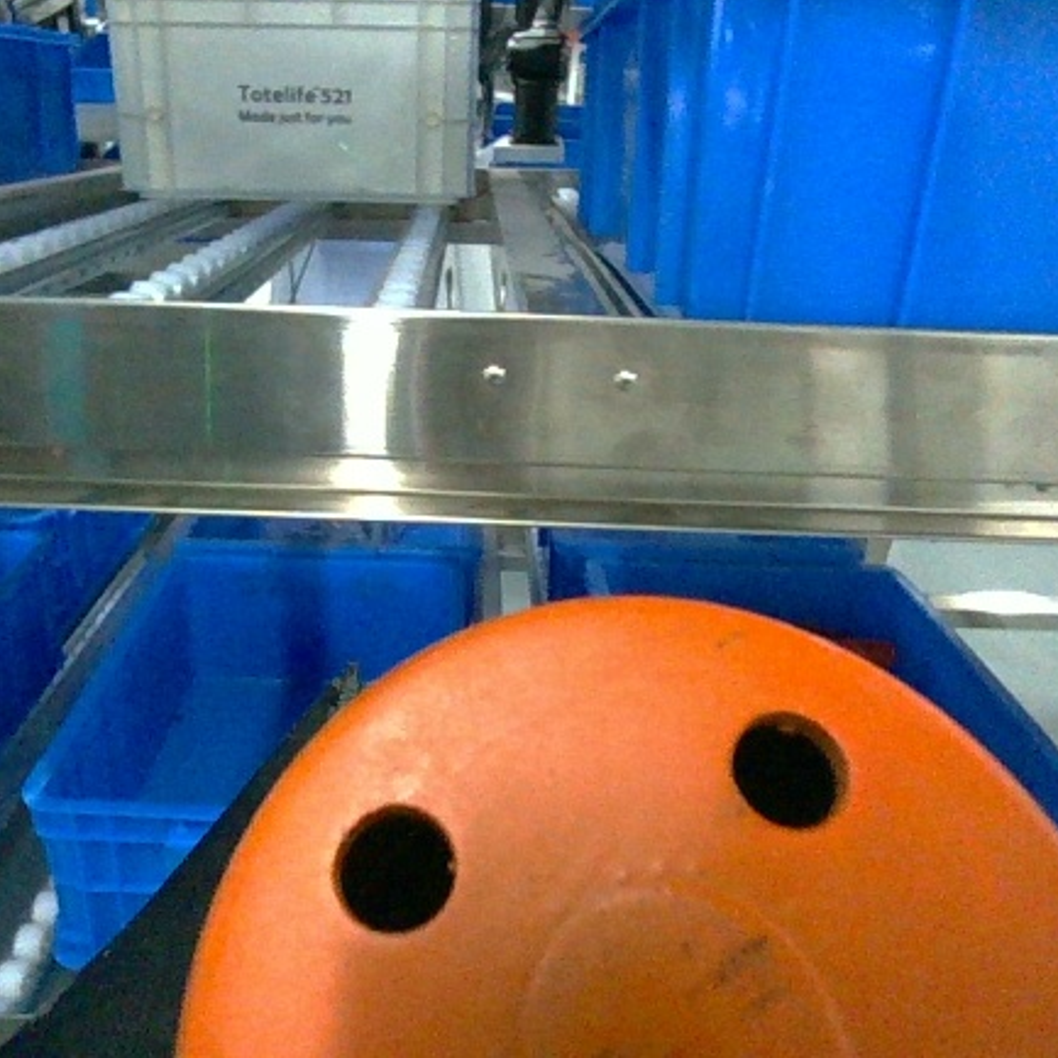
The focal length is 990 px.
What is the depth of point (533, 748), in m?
0.074
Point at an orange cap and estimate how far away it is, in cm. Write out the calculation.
Position in the image: (673, 841)
Endpoints: (248, 827), (1056, 827)
Span in the image = 1056 − 248 = 808 px
True span ≈ 5.9 cm
Depth = focal length × true span / span in the image = 990 × 5.9 / 808 = 7.2 cm
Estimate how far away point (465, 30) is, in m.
1.005
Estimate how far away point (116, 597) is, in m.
1.374
